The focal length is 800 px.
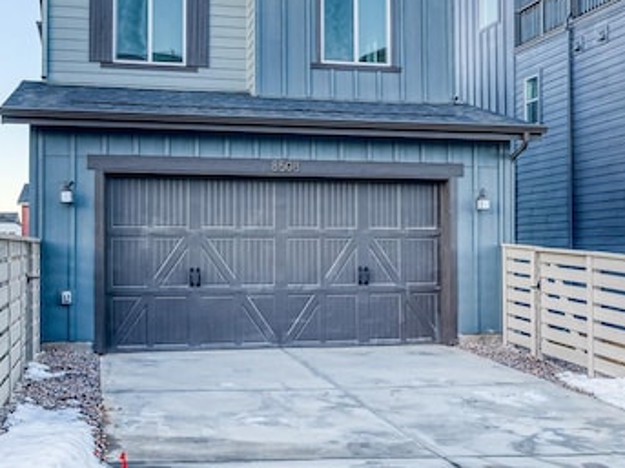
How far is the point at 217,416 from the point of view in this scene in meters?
6.65

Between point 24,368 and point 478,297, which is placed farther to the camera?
point 478,297

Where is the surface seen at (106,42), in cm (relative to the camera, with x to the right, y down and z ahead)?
(-287, -267, 1116)

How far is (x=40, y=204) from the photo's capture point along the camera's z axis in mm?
9654

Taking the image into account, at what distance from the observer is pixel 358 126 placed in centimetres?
1022

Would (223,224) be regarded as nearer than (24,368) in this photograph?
No

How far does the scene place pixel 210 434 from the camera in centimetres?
604

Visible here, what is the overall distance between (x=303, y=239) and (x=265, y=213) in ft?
2.00

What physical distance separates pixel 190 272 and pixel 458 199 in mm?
3729

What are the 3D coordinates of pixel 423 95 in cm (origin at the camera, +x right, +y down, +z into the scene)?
(163, -203, 1181)

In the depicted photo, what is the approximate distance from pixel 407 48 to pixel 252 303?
4409 mm

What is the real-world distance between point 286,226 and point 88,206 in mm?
2538

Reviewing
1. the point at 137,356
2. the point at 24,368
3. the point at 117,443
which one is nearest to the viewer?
the point at 117,443

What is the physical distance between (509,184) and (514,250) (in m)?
1.08

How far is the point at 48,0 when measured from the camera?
36.2 ft

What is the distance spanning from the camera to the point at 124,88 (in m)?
11.1

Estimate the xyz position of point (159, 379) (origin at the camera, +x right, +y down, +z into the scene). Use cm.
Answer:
(-157, 149, 821)

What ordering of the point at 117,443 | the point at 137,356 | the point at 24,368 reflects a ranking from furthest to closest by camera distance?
1. the point at 137,356
2. the point at 24,368
3. the point at 117,443

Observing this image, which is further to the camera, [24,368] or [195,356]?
[195,356]

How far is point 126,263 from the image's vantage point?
33.1ft

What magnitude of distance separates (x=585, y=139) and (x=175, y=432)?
11.2m

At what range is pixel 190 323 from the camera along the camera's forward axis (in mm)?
10265

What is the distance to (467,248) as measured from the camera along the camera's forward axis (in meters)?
10.9
